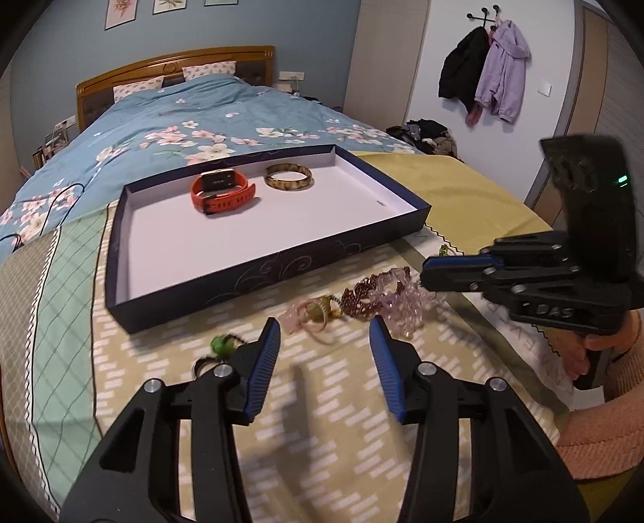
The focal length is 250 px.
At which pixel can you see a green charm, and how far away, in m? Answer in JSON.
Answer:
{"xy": [317, 314], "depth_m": 0.163}

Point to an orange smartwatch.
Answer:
[221, 188]

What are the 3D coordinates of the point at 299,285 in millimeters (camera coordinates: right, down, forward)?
(-19, 19, 186)

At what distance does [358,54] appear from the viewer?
1877mm

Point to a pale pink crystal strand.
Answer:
(402,305)

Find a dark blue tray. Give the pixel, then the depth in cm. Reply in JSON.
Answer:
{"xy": [262, 277], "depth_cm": 16.9}

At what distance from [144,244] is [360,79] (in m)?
2.641

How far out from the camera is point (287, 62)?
178.4 centimetres

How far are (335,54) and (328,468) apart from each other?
2.863 metres

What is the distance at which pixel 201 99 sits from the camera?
1206 millimetres

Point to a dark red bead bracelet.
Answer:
(362,295)

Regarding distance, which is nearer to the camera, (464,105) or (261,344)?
(261,344)

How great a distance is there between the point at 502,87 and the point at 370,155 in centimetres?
139.1

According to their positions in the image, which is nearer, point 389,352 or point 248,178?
point 389,352

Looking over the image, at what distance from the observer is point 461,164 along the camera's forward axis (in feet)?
1.623

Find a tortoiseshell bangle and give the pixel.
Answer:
(288, 177)

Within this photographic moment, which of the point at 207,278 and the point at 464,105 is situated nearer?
the point at 207,278

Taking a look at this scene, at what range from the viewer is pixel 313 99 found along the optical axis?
2.123m

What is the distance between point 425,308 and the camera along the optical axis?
18.4cm

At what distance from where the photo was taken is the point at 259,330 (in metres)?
0.154

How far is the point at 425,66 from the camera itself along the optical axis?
4.569 ft

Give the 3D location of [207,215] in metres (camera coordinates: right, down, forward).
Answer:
(-0.119, -0.046, 0.232)

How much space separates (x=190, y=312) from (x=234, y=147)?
529 mm
